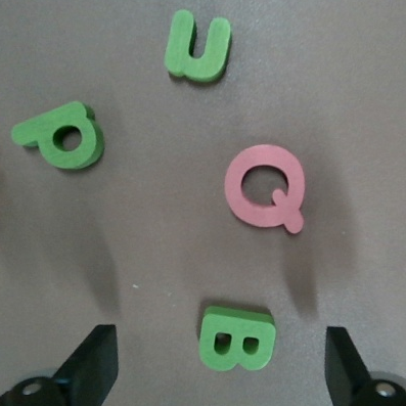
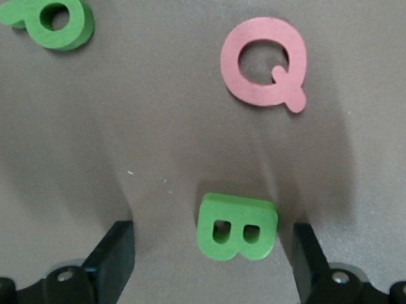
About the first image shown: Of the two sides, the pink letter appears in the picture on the right.
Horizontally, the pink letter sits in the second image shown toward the right.
